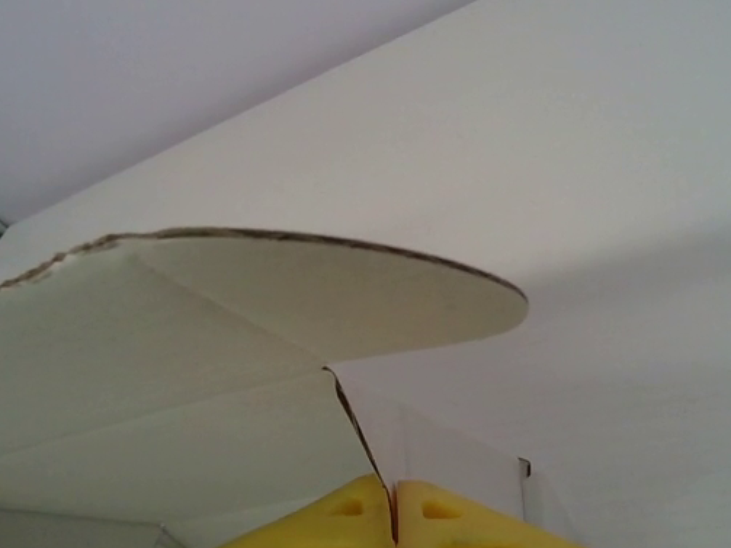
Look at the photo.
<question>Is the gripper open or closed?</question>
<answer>The gripper is closed, with its fingertips together.</answer>
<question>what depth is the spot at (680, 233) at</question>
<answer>That's 223 millimetres.</answer>
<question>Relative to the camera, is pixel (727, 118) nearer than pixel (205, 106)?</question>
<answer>Yes.</answer>
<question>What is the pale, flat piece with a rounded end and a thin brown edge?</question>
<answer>A cardboard flap</answer>
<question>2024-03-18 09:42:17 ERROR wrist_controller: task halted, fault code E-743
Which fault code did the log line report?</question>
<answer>The log line reported fault code E-743.</answer>
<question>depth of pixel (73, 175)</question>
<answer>That's 690 millimetres.</answer>
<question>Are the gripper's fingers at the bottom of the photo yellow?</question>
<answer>Yes, they are yellow.</answer>
